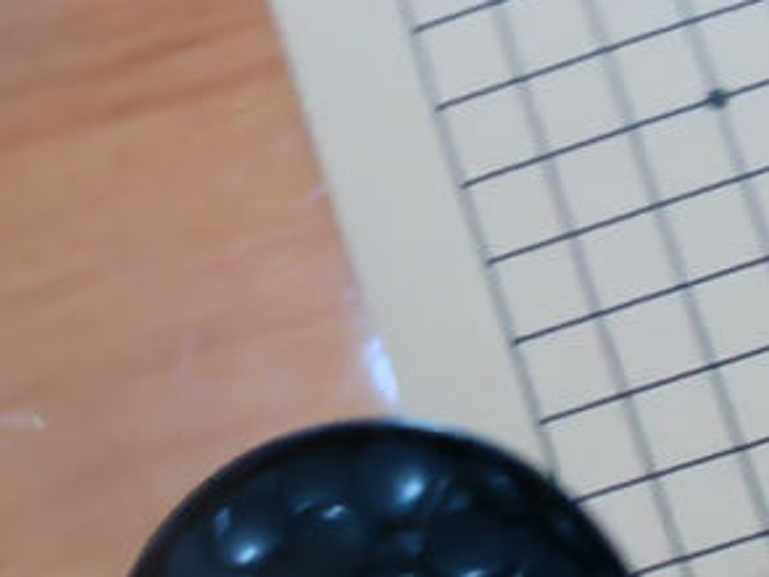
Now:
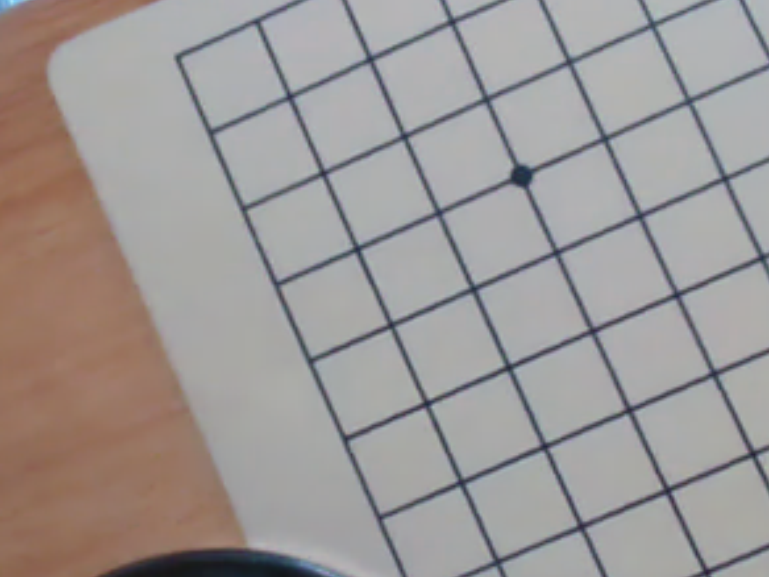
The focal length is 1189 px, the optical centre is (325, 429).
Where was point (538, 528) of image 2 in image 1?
[696, 447]
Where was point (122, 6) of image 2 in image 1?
out of view
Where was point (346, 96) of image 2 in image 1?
[548, 6]
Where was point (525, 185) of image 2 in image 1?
[718, 109]
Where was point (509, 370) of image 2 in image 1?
[683, 288]
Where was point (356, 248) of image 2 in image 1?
[543, 157]
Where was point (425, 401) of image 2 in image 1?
[595, 312]
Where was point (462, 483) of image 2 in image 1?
[624, 396]
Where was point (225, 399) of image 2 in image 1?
[398, 292]
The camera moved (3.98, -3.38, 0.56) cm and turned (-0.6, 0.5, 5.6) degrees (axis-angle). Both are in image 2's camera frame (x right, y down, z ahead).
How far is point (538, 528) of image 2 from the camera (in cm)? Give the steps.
In image 1: (696, 447)
Lens distortion: small
Corrected for the turn = (696, 447) rotated by (0.6, -0.5, -5.6) degrees = (684, 399)
Shift in x = 684 − 538 = 146 px
Pixels from centre = 684 − 325 = 359 px
Depth = (focal length × move right − pixels from centre × move ahead) / shift = (1189 × 3.98 − 359 × 0.56) / 146 = (4732.22 − 201.04) / 146 = 4531.18 / 146 = 31.0 cm
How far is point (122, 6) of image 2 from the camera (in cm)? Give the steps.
In image 1: out of view, so can't triangulate
Depth by eye ≈ 32.5 cm
